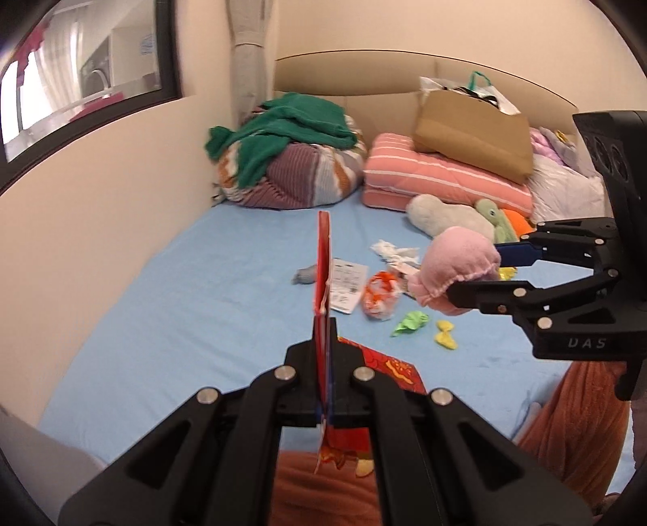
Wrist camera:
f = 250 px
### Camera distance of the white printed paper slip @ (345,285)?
556mm

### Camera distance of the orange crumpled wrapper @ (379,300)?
475mm

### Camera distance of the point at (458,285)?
154mm

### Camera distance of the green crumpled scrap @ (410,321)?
448mm

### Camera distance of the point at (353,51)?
868mm

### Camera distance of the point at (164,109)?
593mm

